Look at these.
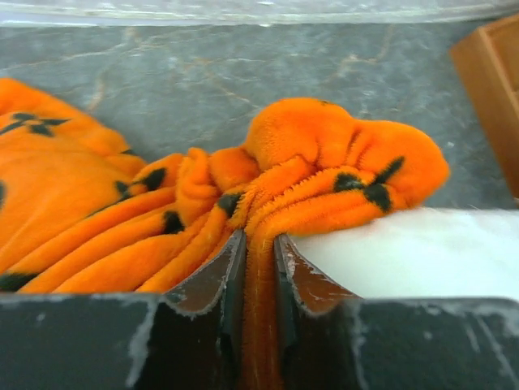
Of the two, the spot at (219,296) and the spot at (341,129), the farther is the spot at (341,129).
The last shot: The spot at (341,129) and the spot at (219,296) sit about 108 millimeters from each other.
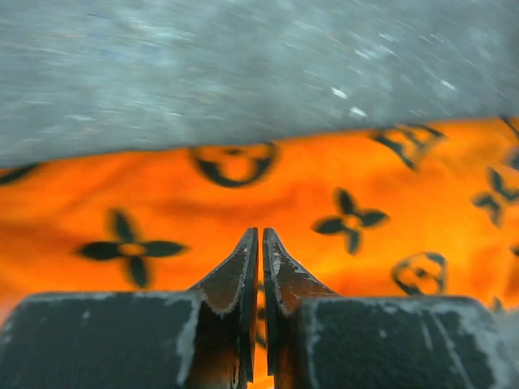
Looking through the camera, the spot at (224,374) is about 59 millimeters away.
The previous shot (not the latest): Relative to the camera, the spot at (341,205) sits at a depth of 145 millimeters.
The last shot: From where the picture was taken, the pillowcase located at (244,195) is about 215 millimeters away.
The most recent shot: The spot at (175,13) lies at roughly 229 millimeters from the camera.
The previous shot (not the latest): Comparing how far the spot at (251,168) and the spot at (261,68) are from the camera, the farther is the spot at (261,68).
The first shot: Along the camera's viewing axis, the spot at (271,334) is 117 millimeters out.
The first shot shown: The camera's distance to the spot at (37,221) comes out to 172 millimeters.
